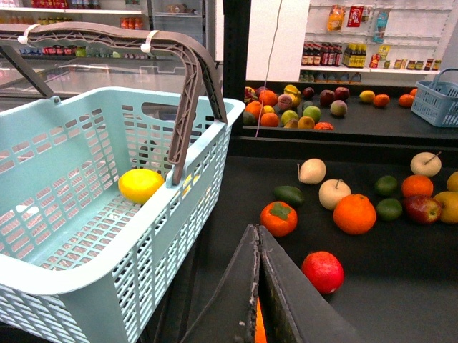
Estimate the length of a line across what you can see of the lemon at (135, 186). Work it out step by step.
Physical span: about 6.5 cm
Edges: (125, 197), (152, 170)
Span in the image = sqrt((152 - 125)^2 + (197 - 170)^2) = 38 px
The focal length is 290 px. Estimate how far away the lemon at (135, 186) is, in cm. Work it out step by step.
Distance from the camera = focal length * physical span / span in the image = 290 * 6.5 / 38 = 49.6 cm
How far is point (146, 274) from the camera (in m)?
0.278
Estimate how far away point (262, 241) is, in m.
0.087
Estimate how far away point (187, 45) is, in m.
0.251
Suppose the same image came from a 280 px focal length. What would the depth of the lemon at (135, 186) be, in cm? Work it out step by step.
Distance from the camera = focal length * physical span / span in the image = 280 * 6.5 / 38 = 47.9 cm
